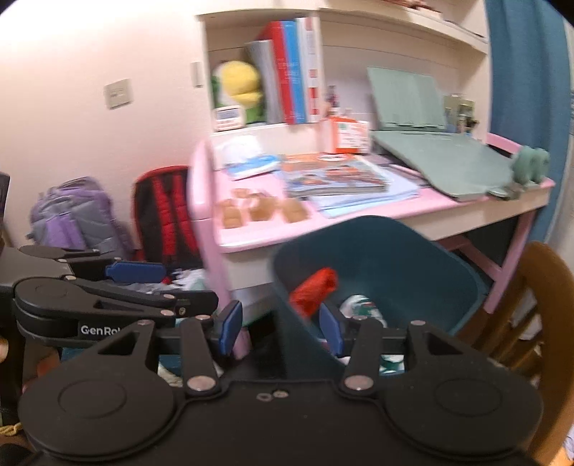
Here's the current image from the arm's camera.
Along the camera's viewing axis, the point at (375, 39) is 0.704 m out.
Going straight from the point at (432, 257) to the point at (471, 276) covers 0.071 m.
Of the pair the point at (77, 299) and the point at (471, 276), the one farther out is the point at (471, 276).
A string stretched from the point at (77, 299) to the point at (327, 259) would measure 0.336 m.
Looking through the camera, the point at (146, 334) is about 0.076 m away.
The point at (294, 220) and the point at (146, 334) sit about 0.326 m from each other.
